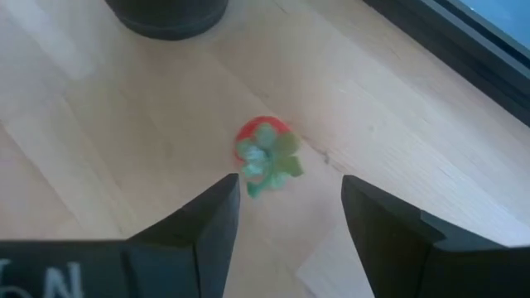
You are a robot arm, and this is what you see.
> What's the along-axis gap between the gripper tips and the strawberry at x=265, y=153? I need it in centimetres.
1.9 cm.
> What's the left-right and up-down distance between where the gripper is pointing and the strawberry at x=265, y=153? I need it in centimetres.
1.0 cm left; 1.0 cm up.
